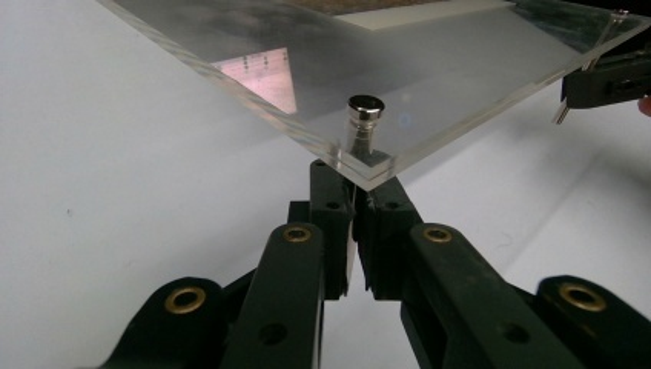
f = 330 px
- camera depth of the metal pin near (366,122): 0.085 meters
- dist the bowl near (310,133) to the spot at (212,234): No bowl in this image
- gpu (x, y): Gpu not visible
